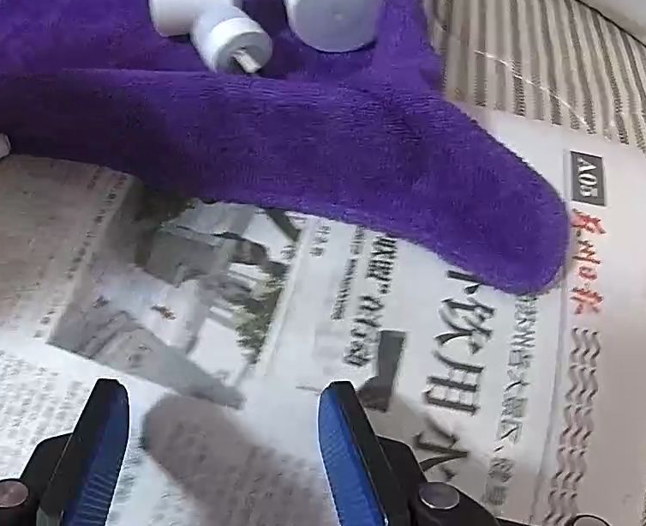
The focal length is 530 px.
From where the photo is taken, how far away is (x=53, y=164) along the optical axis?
0.169 meters

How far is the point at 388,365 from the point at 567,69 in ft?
0.518

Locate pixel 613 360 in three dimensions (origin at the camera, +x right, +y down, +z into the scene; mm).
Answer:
(85, 27, 134)

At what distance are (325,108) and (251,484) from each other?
0.314ft

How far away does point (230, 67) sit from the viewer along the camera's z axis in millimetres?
171

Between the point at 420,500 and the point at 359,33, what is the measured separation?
0.530ft

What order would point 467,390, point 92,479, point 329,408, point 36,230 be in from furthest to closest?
point 36,230
point 467,390
point 329,408
point 92,479

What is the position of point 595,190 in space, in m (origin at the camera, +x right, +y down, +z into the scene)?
(0.092, -0.023, 0.158)

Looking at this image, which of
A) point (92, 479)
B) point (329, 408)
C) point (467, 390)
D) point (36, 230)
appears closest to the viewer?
point (92, 479)

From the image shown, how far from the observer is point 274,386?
5.24 inches

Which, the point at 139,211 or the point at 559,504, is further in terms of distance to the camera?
the point at 139,211

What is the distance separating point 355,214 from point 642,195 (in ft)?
0.334

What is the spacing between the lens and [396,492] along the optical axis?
0.267 ft

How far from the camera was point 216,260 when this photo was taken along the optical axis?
0.151 m

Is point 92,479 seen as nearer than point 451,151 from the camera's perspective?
Yes

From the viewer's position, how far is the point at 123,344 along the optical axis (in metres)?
0.137

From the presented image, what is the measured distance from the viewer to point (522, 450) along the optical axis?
0.124 meters

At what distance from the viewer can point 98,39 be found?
0.644ft

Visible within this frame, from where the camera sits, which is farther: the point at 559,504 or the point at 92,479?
the point at 559,504

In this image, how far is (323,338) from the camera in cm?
14.0

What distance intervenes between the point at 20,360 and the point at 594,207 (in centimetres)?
18.3

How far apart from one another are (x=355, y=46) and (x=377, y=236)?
8.1 cm

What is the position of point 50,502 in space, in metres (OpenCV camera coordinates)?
(-0.041, 0.038, 0.068)
